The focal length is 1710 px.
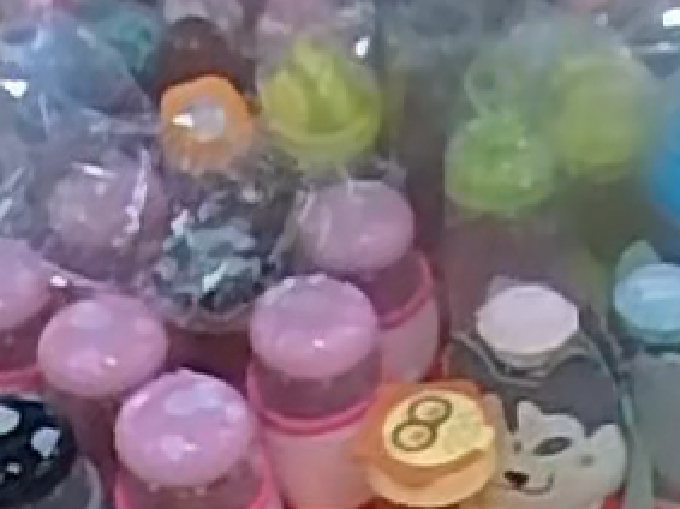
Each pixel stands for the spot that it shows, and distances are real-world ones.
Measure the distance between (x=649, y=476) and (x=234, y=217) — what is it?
0.930 ft

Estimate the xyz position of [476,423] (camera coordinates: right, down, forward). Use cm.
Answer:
(7.5, 9.2, 92.7)

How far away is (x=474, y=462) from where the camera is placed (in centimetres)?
90.5

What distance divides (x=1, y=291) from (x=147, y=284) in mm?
91

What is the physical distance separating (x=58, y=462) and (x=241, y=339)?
11.9cm

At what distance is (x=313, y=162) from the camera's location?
1.029 metres

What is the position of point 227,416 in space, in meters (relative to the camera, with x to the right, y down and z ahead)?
(-0.060, 0.087, 0.922)

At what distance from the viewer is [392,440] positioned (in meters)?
0.928

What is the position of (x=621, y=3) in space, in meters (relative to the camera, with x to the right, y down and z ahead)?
(0.186, -0.166, 1.119)

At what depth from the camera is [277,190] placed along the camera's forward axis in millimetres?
996

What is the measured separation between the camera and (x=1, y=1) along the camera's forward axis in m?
1.183

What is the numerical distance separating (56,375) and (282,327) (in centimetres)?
12.9

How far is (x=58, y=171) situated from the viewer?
1050mm

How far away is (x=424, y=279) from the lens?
1.079 metres

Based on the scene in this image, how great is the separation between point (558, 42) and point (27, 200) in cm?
35.0

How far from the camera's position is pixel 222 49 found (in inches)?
43.93

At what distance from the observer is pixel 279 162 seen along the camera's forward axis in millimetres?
1017

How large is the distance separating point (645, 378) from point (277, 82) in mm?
308
